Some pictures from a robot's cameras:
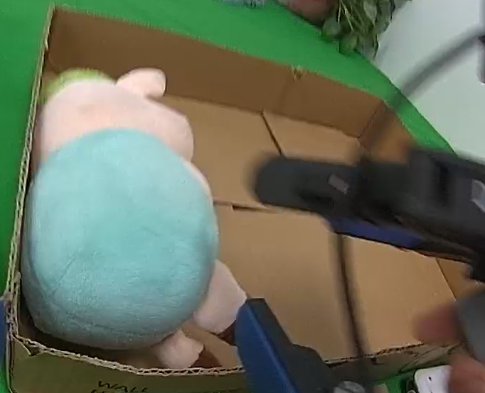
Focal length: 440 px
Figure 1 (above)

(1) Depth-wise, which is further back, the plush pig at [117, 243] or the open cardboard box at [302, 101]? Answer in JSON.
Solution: {"value": "open cardboard box"}
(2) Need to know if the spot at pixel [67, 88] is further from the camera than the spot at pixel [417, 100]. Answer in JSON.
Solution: {"value": false}
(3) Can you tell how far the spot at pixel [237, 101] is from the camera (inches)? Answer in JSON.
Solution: {"value_in": 19}
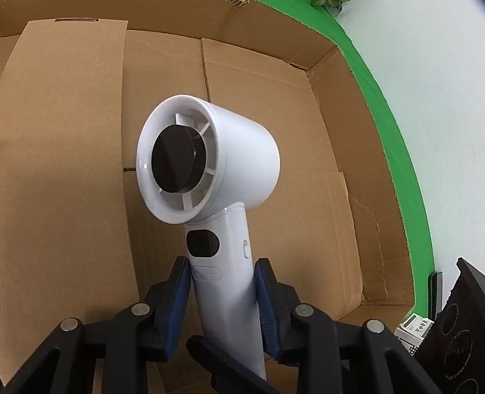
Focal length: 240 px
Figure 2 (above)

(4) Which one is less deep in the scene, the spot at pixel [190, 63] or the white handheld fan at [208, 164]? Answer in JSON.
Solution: {"value": "white handheld fan at [208, 164]"}
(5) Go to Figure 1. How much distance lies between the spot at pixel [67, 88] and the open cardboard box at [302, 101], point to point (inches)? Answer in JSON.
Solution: {"value_in": 13}
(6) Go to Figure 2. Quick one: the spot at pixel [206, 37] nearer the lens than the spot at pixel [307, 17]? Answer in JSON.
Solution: {"value": true}
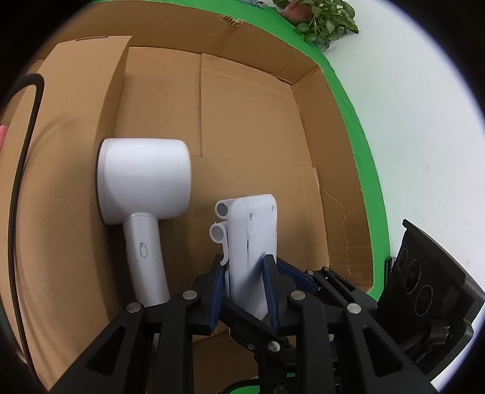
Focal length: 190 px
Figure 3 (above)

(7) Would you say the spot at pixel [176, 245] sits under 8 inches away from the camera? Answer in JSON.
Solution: {"value": true}
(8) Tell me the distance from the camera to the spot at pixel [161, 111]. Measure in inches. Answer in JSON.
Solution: {"value_in": 6}
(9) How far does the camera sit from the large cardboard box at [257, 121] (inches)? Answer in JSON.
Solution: {"value_in": 8}
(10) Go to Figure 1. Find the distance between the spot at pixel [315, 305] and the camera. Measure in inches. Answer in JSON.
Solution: {"value_in": 13}
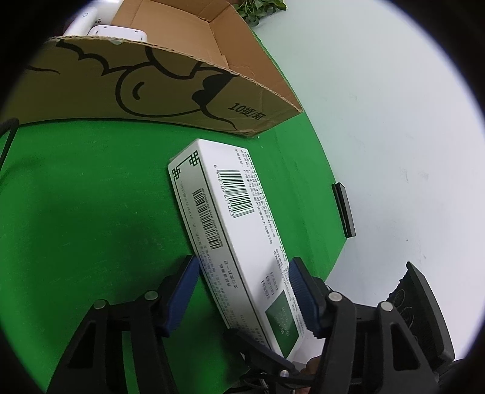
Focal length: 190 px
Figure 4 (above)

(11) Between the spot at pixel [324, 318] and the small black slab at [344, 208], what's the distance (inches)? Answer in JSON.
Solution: {"value_in": 21}
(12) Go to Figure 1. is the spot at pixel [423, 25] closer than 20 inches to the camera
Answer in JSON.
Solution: {"value": false}
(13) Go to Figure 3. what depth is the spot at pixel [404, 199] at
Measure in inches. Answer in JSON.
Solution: {"value_in": 18}
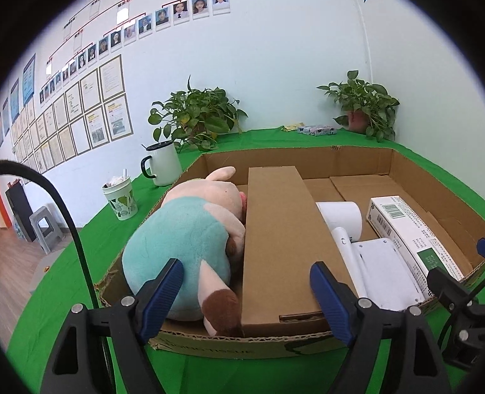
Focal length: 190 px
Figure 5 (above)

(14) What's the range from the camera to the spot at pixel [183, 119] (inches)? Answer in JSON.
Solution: {"value_in": 33}
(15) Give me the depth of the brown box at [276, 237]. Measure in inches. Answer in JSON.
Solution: {"value_in": 6}
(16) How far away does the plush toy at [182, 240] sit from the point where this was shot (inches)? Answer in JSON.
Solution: {"value_in": 5}
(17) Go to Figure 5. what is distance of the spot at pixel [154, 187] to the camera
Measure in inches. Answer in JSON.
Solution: {"value_in": 19}
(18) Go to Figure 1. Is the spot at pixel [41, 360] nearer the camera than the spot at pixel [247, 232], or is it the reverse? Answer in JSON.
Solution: {"value": "spot at pixel [41, 360]"}
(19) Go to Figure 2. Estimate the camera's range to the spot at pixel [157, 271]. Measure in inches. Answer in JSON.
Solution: {"value_in": 6}
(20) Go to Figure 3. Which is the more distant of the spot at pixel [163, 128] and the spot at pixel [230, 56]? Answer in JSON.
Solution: {"value": "spot at pixel [230, 56]"}
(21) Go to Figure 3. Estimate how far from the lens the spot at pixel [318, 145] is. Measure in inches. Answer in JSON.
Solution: {"value_in": 10}
